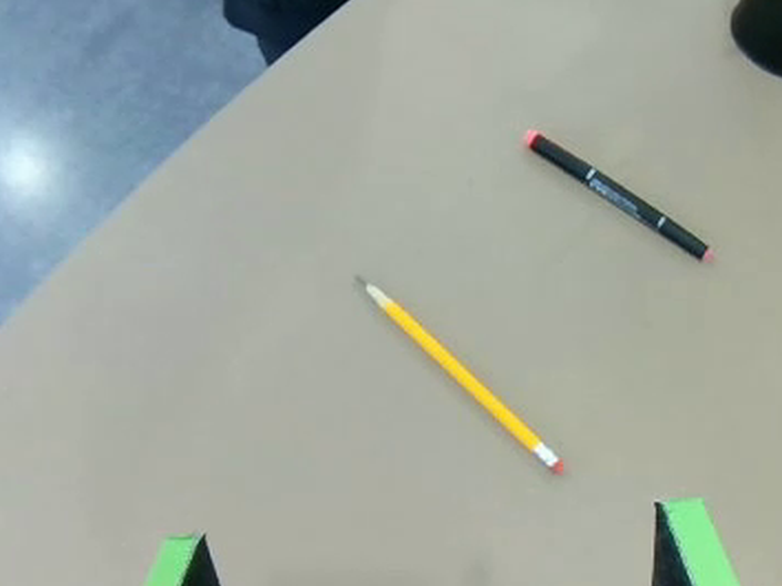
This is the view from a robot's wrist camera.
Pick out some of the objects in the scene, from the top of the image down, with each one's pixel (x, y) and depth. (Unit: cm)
black marker pen: [635, 206]; 47.3 cm
yellow pencil: [403, 319]; 45.5 cm

